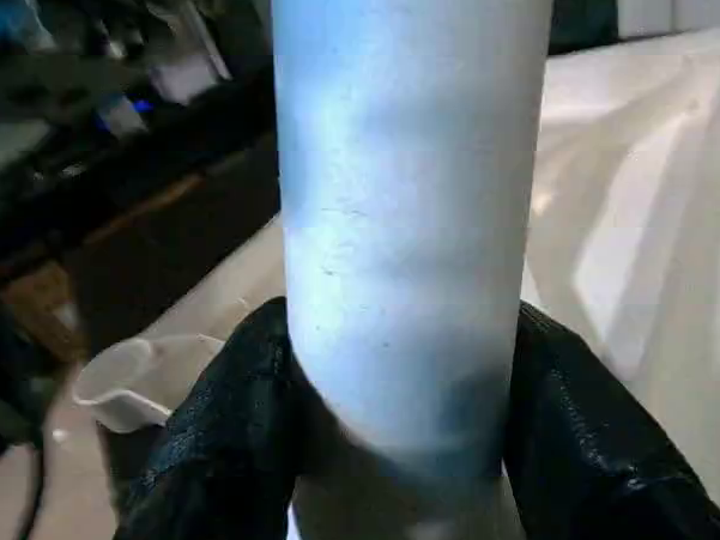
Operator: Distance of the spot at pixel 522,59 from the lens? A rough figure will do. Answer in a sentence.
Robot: The spot at pixel 522,59 appears at a camera distance of 64mm.
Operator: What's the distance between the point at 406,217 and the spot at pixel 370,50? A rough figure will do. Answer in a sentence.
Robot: The distance of the point at 406,217 from the spot at pixel 370,50 is about 22mm.
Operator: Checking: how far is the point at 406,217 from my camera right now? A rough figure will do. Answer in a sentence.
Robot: The point at 406,217 sits 66mm from the camera.
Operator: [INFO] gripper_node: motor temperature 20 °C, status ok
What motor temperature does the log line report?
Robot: 20 °C
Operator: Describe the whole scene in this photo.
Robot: A pale, smooth cylindrical object stands upright in the middle, held between two dark gripper fingers at the bottom. Behind it is a light, wrinkled sheet-like surface with a small translucent cup on the left. The upper left is dark and blurry, with some clutter and a small blue glow.
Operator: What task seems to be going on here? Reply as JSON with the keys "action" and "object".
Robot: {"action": "gripping or holding", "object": "pale cylindrical object"}
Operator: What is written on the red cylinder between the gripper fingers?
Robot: The cylinder is whitish, not red, with no readable writing.
